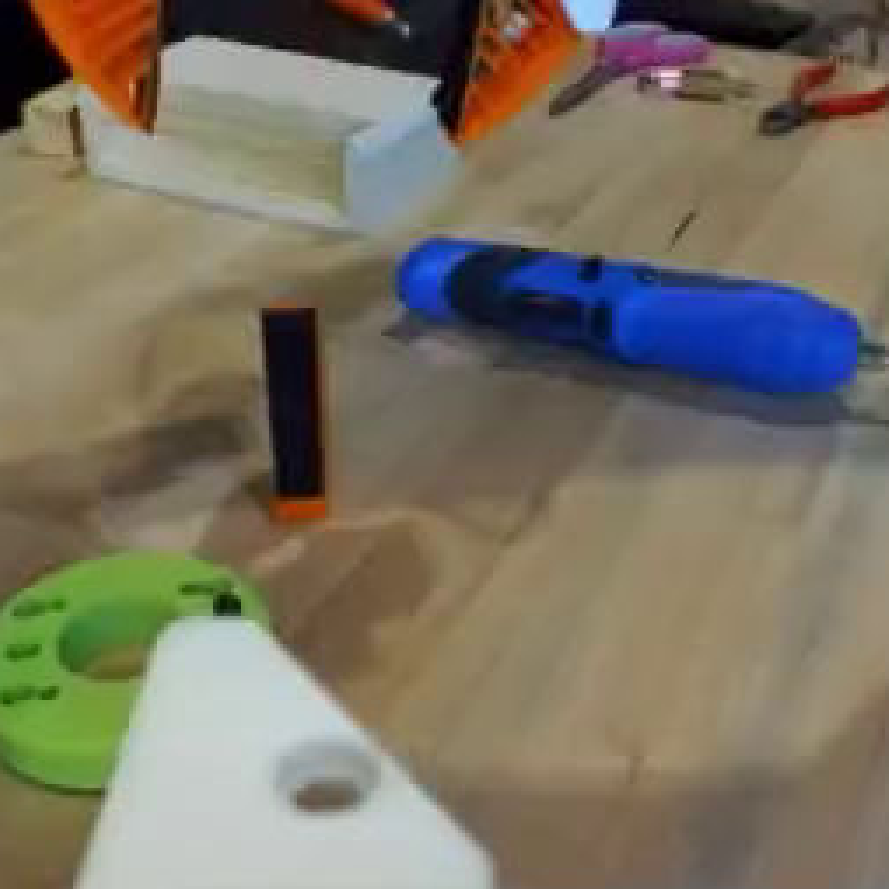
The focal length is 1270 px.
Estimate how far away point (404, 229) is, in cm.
68.6
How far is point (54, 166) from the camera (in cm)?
75.0
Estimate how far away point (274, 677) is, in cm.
14.5
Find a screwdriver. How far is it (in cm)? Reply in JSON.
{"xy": [754, 334], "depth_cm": 52.2}
